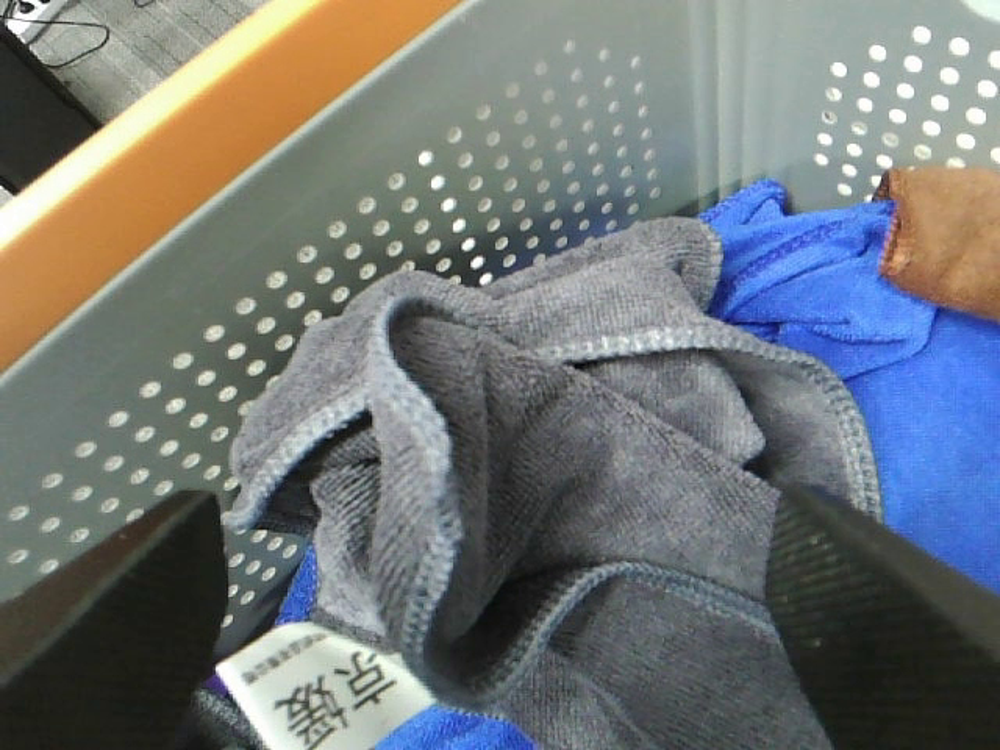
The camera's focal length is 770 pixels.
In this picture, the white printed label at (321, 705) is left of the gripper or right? Left.
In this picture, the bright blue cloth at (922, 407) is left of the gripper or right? Right.
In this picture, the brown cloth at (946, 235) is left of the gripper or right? Right.
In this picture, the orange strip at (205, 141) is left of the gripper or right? Left.
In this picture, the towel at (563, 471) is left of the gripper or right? Right.
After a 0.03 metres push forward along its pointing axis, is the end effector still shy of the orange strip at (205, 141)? Yep.
